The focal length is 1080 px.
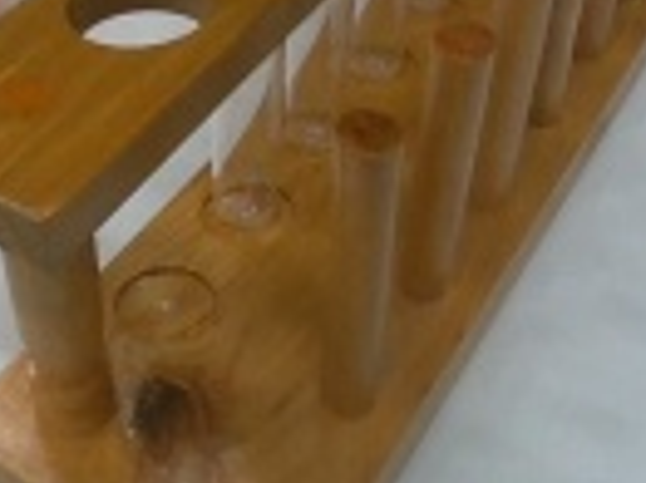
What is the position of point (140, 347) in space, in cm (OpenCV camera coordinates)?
(-3.4, 2.0, 20.1)

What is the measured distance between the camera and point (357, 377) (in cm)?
18.5

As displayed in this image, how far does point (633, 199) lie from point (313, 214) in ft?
0.251

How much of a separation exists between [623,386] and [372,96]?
0.085 metres

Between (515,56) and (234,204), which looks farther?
(234,204)

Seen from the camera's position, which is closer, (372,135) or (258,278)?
(372,135)

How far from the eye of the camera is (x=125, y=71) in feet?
0.475

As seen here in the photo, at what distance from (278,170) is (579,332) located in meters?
0.068

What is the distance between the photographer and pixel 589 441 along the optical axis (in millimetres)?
209

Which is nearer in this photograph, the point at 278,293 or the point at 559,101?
the point at 278,293

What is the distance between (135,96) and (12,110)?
0.017 metres

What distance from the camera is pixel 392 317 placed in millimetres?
208

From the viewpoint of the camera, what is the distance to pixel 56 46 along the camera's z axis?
0.149 m

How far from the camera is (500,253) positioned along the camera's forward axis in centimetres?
22.3

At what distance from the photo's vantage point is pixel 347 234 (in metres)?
0.166

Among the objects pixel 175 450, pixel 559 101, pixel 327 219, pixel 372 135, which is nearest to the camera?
pixel 372 135

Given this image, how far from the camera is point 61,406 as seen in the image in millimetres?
178

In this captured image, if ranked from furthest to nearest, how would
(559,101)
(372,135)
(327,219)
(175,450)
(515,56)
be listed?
1. (559,101)
2. (327,219)
3. (515,56)
4. (175,450)
5. (372,135)

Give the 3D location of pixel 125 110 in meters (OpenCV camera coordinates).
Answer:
(-0.026, -0.017, 0.139)

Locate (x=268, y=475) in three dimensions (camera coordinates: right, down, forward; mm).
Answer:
(-10, 38, 183)

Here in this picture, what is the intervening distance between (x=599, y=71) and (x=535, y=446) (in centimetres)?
10.0

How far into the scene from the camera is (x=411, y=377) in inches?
7.85

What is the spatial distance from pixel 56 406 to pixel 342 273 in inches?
2.09
